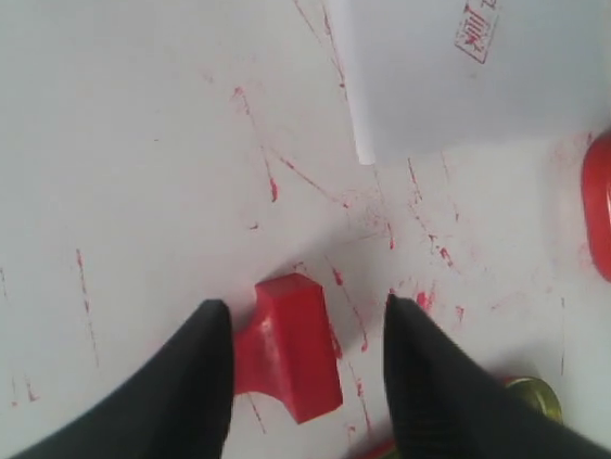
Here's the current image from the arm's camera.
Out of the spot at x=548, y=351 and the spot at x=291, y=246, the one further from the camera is the spot at x=548, y=351.
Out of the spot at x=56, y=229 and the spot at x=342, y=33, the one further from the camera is the spot at x=342, y=33.
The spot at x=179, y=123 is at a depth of 0.168 m.
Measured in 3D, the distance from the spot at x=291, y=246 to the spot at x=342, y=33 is 0.080 m.
